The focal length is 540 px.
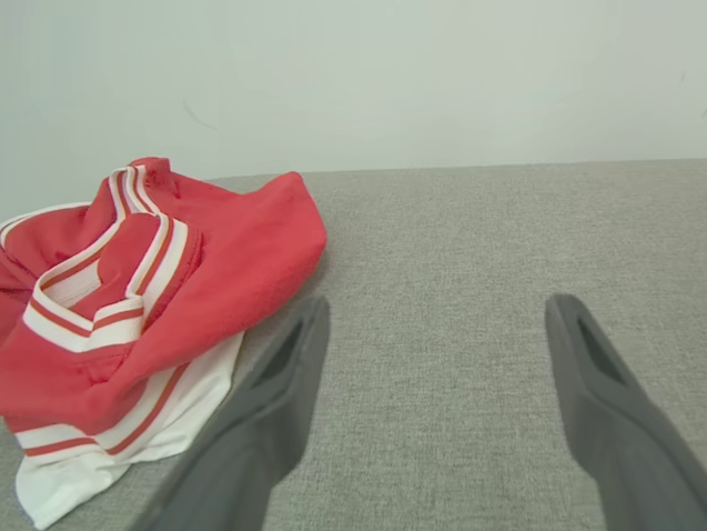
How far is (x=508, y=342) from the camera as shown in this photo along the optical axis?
252 millimetres

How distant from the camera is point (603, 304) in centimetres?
26.2

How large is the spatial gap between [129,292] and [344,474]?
0.431ft

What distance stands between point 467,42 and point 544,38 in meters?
0.083

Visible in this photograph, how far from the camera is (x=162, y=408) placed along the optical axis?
239 mm

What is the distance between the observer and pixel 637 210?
13.57 inches

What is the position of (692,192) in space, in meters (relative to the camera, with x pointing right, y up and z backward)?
(0.245, 0.054, -0.363)

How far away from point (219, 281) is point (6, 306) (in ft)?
0.406

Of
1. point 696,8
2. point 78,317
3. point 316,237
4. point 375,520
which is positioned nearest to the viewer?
point 375,520

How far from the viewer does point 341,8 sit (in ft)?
1.968

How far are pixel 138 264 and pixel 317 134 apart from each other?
0.413m

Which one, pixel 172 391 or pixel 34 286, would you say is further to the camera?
pixel 34 286

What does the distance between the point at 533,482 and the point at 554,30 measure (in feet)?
1.709

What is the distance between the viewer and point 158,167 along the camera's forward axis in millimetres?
397

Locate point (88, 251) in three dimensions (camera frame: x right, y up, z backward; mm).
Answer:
(-142, 7, -313)

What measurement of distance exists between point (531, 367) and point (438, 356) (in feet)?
0.144

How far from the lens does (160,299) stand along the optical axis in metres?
0.277

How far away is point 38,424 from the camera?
0.772 ft

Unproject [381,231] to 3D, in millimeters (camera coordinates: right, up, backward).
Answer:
(20, 23, -368)

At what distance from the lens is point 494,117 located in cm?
61.9

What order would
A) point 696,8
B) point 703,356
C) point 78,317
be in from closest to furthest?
point 703,356 < point 78,317 < point 696,8

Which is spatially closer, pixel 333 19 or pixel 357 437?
pixel 357 437

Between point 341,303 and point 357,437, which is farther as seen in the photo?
point 341,303
